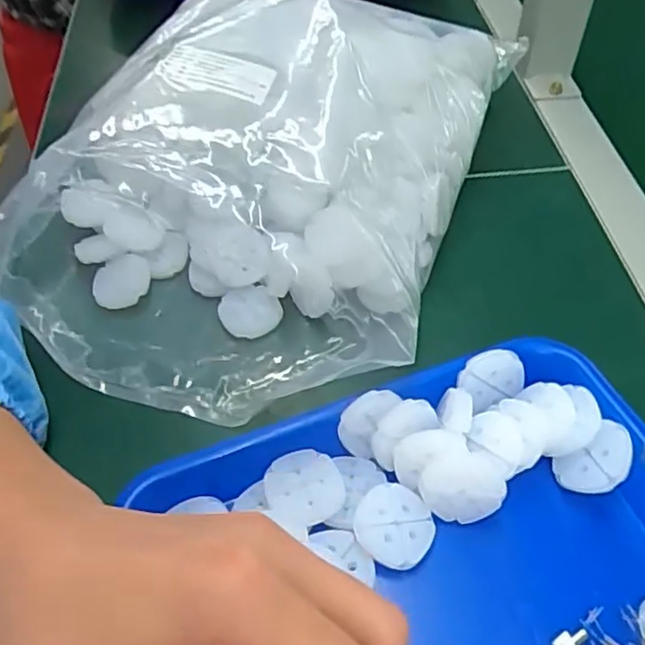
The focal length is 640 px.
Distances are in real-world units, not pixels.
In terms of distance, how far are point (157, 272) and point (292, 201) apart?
9.8 cm

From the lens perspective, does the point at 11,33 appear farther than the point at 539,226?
Yes

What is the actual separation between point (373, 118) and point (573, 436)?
210 millimetres

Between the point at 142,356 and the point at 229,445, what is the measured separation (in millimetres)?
104

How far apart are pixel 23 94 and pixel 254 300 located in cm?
121.6

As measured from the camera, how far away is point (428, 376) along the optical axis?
1.038ft

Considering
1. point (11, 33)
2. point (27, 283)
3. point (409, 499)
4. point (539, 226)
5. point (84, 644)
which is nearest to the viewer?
point (84, 644)

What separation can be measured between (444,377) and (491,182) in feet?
0.687

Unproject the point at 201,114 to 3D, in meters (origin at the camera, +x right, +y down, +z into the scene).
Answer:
(-0.068, -0.116, 0.366)

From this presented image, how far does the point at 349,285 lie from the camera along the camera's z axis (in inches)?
14.73

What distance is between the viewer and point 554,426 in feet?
0.978

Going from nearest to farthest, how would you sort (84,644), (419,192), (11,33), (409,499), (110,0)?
(84,644), (409,499), (419,192), (110,0), (11,33)

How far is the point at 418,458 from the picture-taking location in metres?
0.285

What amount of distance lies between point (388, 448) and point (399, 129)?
7.94 inches

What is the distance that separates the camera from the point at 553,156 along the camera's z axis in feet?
1.546

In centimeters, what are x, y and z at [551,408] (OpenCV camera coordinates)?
(11.0, 4.2, 30.4)

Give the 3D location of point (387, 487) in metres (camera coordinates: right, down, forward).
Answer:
(0.030, 0.075, 0.286)

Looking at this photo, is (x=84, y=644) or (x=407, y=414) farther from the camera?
(x=407, y=414)

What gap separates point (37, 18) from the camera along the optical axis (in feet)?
3.960

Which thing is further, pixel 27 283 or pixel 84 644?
pixel 27 283

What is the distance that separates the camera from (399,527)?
275 millimetres

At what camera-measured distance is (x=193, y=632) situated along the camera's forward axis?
0.540 ft

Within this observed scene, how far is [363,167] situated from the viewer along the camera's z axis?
15.06 inches
